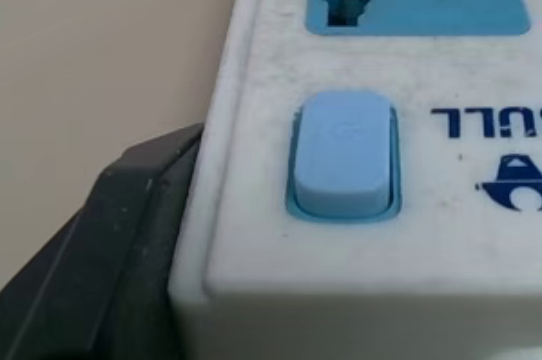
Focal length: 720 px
* **the blue switch grip opening:** 1.1 centimeters.
